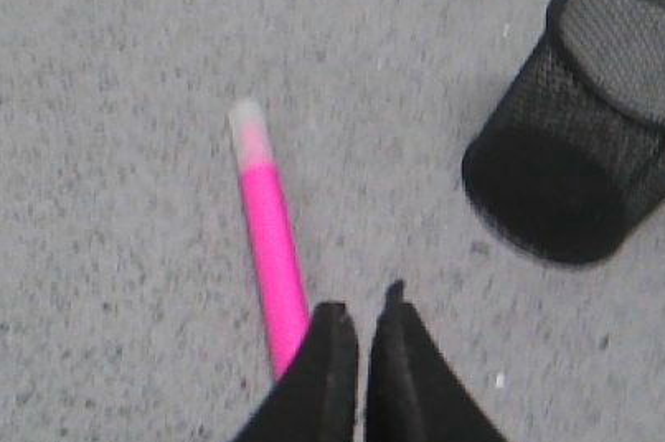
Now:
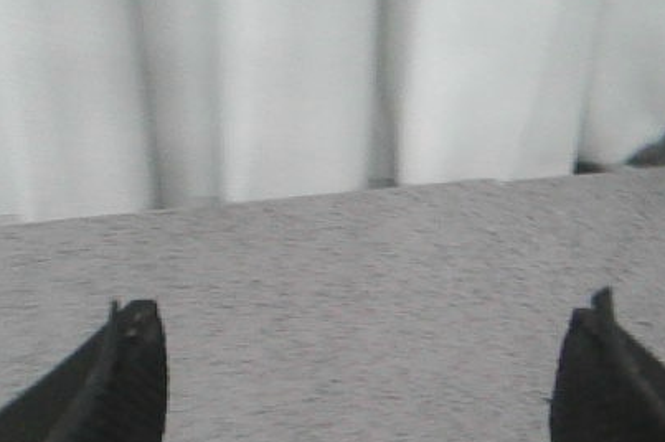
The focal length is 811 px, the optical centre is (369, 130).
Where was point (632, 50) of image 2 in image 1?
out of view
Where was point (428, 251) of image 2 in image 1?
out of view
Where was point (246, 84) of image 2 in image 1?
out of view
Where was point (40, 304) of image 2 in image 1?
out of view
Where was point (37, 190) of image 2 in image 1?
out of view
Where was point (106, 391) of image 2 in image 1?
on the gripper
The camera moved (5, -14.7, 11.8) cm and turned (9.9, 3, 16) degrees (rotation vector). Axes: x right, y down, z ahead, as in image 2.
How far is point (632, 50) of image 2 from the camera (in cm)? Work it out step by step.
Match in image 1: out of view, so can't triangulate
Depth ≈ 56.0 cm
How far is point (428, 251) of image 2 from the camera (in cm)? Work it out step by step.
Match in image 1: out of view, so can't triangulate
Depth ≈ 47.8 cm
